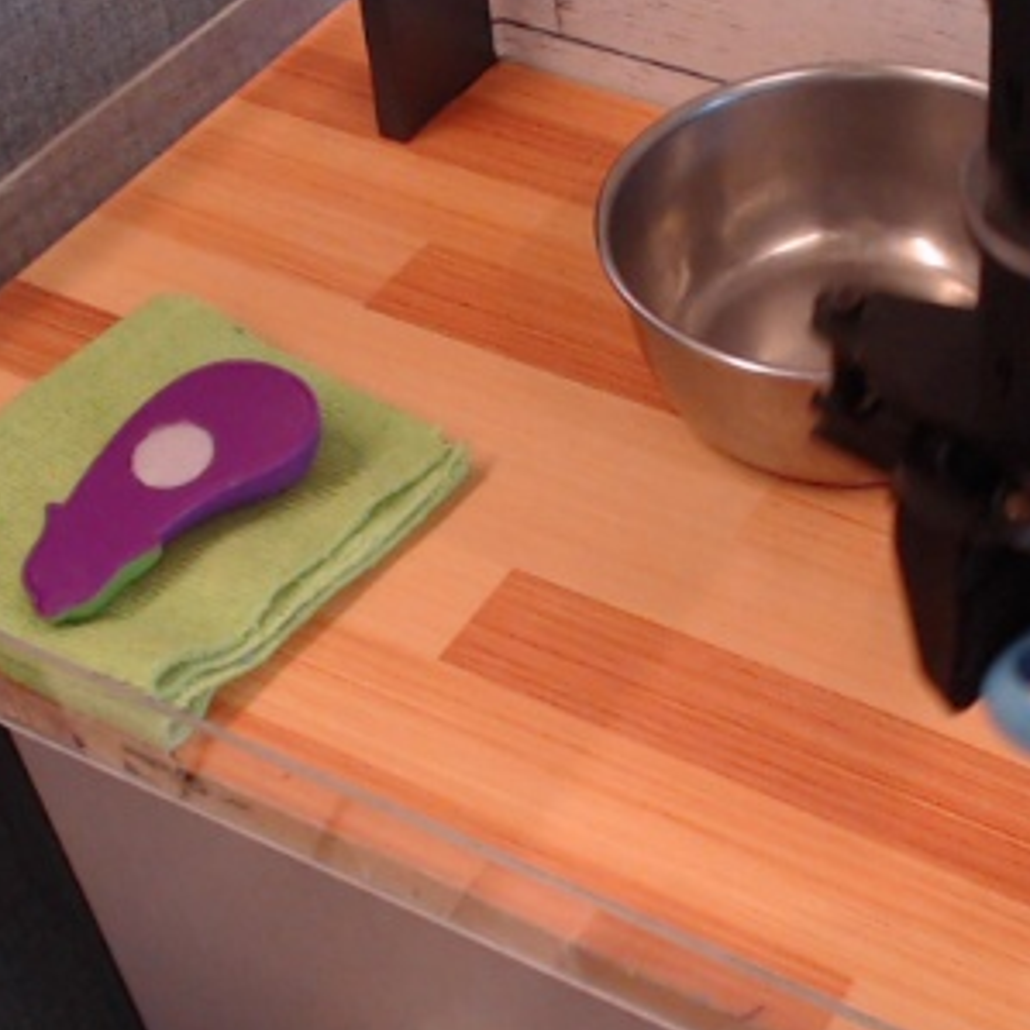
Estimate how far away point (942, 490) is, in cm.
32.5
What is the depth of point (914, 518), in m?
0.332
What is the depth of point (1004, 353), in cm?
29.8
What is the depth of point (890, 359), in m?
0.324
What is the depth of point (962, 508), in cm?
32.6
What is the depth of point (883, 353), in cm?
32.5
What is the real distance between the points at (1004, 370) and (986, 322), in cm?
0.8
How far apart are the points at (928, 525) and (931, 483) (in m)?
0.008
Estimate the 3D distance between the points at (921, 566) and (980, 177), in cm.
7.9
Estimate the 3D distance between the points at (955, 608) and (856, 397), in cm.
3.8
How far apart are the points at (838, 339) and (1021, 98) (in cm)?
7.2
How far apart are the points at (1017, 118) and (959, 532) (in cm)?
7.8
